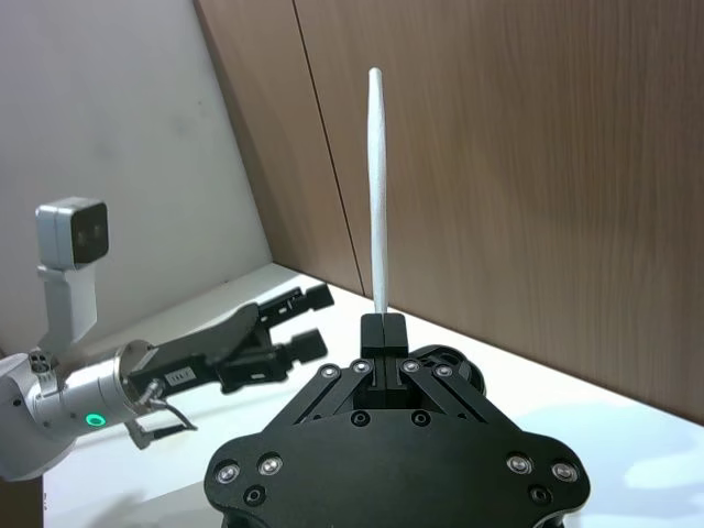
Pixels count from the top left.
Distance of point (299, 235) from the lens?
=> 88.6 cm
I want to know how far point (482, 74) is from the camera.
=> 41.2 cm
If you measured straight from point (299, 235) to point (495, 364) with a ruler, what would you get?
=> 50.0 cm
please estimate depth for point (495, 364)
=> 51.0 cm
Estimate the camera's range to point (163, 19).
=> 83.0 cm
